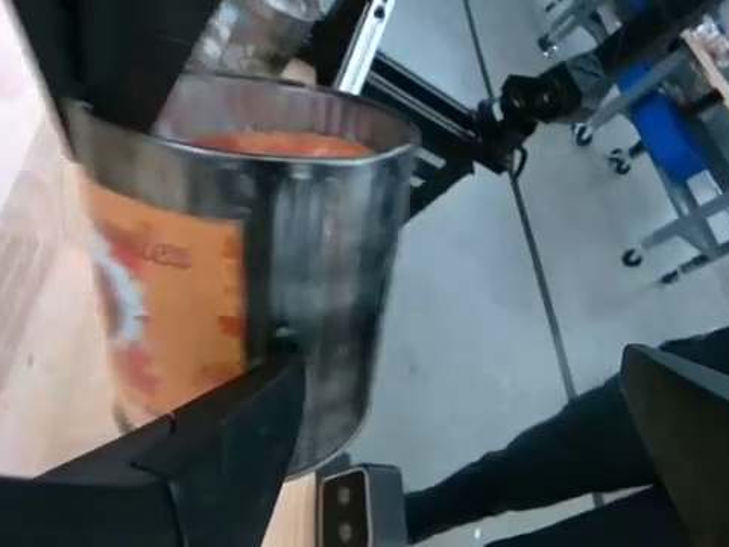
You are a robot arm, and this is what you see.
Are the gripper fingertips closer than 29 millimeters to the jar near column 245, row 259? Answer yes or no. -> No.
